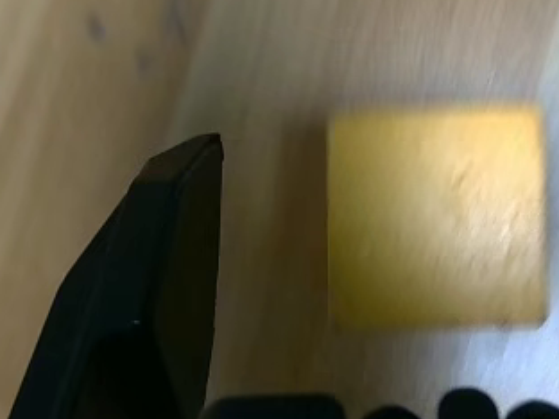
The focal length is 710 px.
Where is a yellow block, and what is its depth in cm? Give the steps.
Pixel: (436, 192)
Edges: (434, 110), (437, 327)
Apparent size = √((437 - 434)² + (327 - 110)²) = 217 px
Real size ≈ 3.7 cm
Depth = focal length × real size / apparent size = 710 × 3.7 / 217 = 12.1 cm
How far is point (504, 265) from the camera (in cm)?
12.2
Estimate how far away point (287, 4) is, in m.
0.17
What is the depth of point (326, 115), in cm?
16.4
